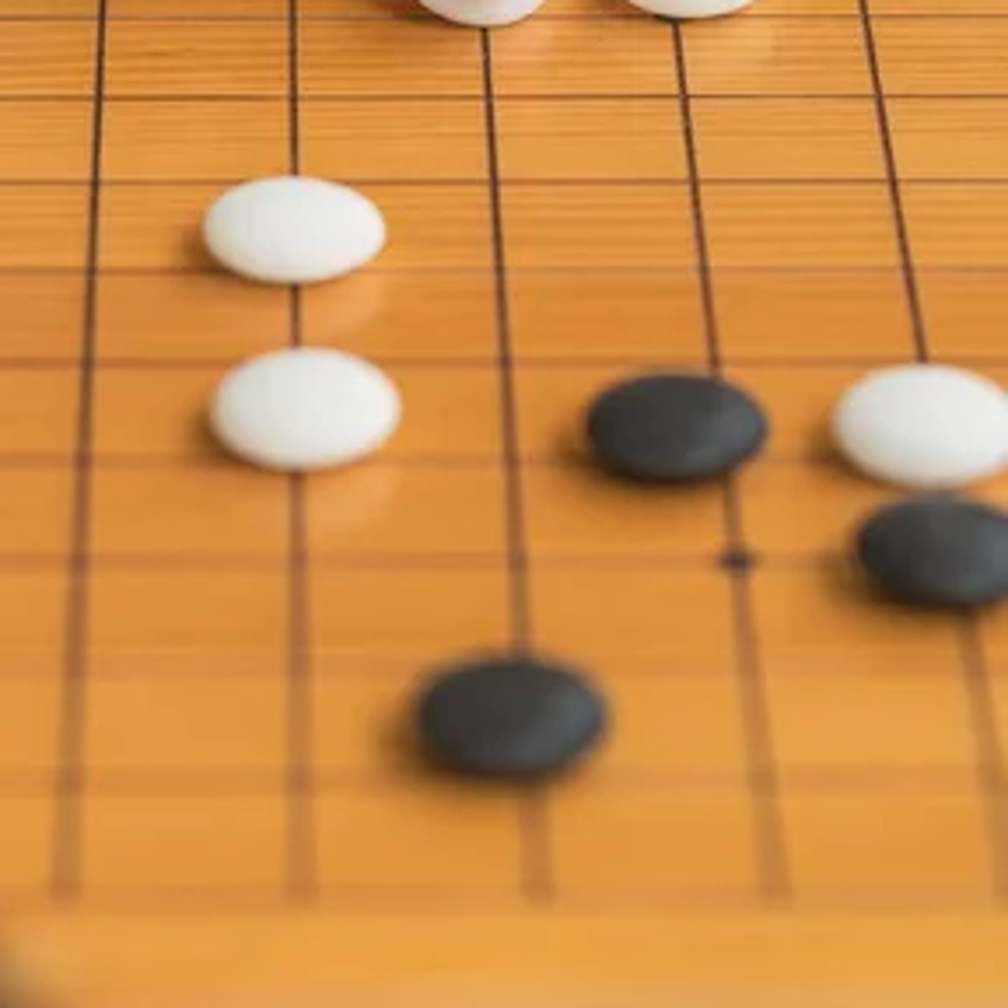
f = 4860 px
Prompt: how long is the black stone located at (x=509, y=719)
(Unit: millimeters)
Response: ~20 millimeters.

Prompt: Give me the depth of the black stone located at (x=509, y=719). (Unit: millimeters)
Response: ~526 millimeters.

